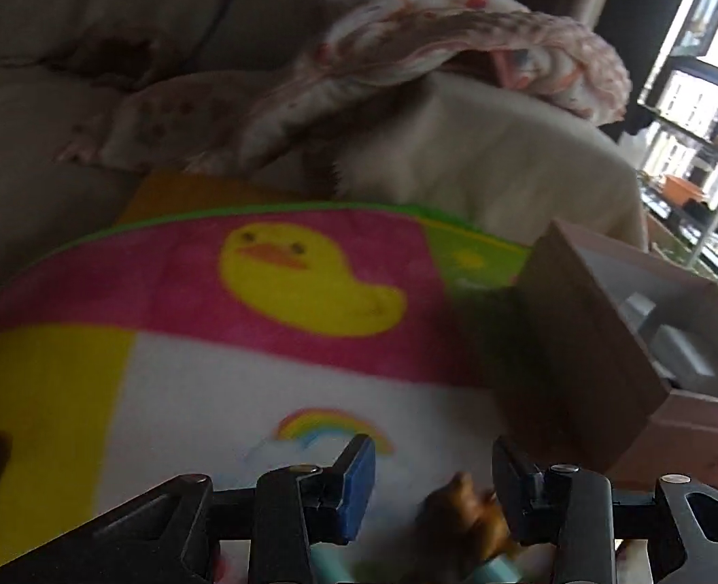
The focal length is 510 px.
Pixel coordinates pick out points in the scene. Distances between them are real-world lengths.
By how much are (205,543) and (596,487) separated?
73 millimetres

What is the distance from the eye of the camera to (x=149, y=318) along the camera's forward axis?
0.805 feet

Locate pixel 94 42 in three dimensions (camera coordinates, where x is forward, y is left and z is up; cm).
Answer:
(74.8, 48.8, 44.6)

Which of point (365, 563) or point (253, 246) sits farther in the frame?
point (253, 246)

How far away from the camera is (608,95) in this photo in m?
0.526

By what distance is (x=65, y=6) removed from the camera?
0.797 meters

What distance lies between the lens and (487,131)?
0.448 m

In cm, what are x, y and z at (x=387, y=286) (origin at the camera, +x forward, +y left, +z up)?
(34.9, -2.0, 0.4)

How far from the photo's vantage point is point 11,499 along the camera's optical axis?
0.146m

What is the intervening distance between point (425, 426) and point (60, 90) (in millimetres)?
816

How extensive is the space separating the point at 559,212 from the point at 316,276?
0.964 ft

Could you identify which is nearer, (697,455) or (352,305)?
(697,455)

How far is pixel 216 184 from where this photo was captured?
42.1 cm

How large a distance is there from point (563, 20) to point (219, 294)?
1.462 feet

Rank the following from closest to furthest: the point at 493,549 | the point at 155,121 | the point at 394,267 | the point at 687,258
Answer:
the point at 493,549 → the point at 394,267 → the point at 155,121 → the point at 687,258

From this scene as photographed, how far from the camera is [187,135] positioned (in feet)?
1.987

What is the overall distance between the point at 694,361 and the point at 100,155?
0.646 meters

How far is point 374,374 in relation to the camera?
0.877ft

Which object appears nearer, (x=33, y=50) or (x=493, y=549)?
(x=493, y=549)

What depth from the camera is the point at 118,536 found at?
74 millimetres

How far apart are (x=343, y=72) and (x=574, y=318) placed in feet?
1.045

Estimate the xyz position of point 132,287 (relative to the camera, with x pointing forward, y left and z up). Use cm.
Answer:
(26.3, 12.6, 0.4)

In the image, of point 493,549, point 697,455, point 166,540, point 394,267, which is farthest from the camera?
point 394,267
